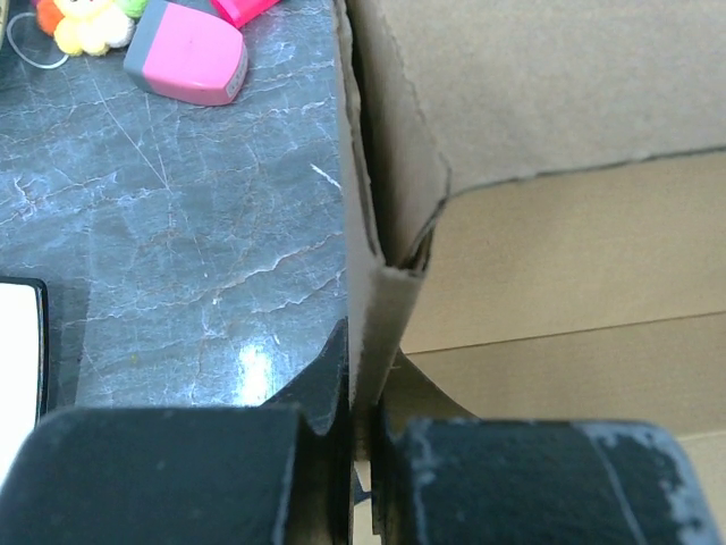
In three-dimensional space, how far apart are point [191, 298] and point [83, 35]?
1) 5.8 inches
2) 3.8 inches
Answer: 1
Camera-to-point [244, 160] range?
1) 9.3 inches
2) 18.3 inches
3) 36.1 inches
Answer: 1
What depth would a depth sensor at the camera report for point [682, 414]?
1) 14.5 inches
2) 8.2 inches
Answer: 2
Depth of point [191, 298] from the viewer?
1) 15.5 inches
2) 8.8 inches
Answer: 2
Is point [633, 338] farther from the camera than point [463, 245], or is it the other way around?
1) point [463, 245]
2) point [633, 338]
Answer: 2
How far back from the lens is point [233, 174]?
1) 9.2 inches
2) 41.9 inches
3) 19.6 inches
Answer: 1
Tell me if point [83, 35] is beyond 20 inches from the camera.
1) No
2) Yes
Answer: 1
